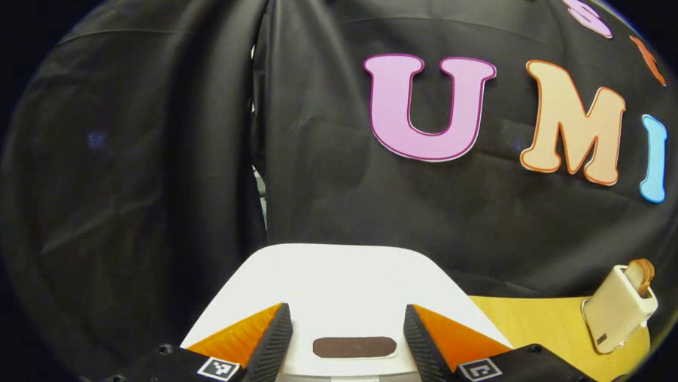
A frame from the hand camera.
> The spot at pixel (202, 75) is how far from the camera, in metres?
~0.413 metres
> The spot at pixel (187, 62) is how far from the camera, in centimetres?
~35.8 centimetres
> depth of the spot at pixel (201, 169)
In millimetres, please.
~479 millimetres
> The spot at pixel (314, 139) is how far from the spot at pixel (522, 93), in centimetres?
~51.1 centimetres
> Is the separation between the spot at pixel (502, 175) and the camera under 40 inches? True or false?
true
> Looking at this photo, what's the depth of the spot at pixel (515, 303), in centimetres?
~37.5 centimetres
